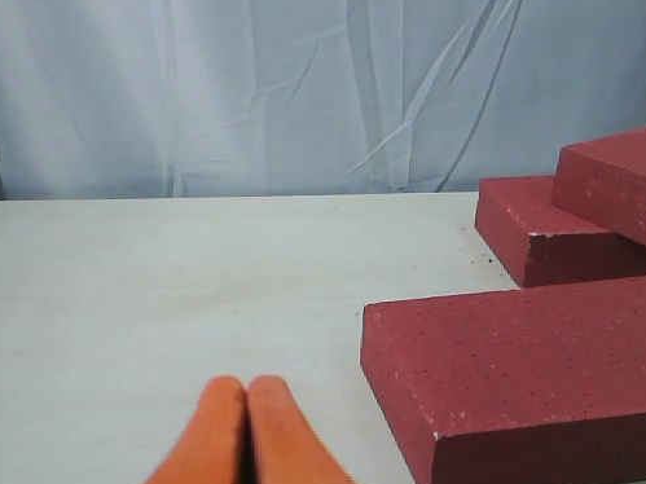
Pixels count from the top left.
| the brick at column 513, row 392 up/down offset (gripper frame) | 11.0 cm down |
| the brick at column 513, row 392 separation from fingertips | 25.6 cm |
